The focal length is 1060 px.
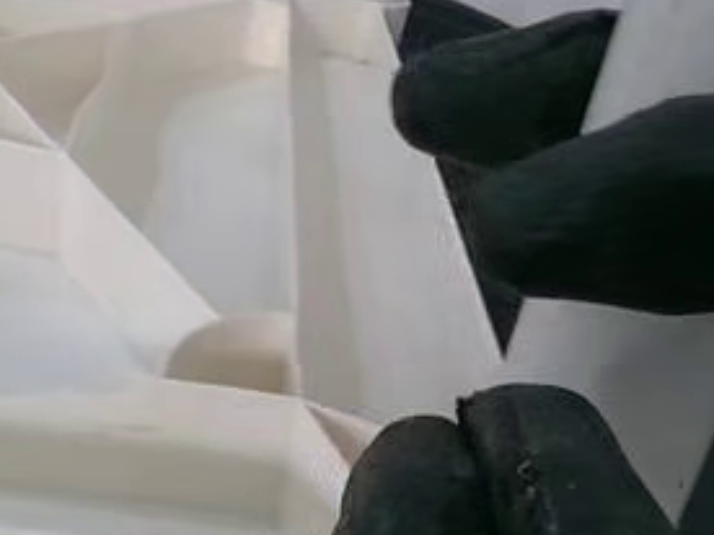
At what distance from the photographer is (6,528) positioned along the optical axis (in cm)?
16.7

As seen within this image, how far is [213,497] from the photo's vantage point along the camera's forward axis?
7.22 inches

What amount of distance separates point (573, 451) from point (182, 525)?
0.385 ft

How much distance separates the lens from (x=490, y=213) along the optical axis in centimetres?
12.6

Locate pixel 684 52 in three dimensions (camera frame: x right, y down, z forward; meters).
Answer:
(0.044, -0.028, 0.142)

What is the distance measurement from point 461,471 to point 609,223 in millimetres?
52

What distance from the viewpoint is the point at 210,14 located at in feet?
1.469

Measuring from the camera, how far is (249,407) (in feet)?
0.588

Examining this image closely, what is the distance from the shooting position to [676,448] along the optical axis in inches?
6.70

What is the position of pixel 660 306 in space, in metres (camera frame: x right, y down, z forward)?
(0.037, 0.005, 0.126)

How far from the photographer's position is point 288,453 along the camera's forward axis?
0.595 ft

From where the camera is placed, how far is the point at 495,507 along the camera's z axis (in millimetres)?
73

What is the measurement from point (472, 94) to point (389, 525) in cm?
10.5

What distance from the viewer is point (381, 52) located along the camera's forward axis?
1.719 feet

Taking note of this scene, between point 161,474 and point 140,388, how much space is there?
0.016 metres

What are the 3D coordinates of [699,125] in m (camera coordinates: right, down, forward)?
(0.039, -0.016, 0.121)
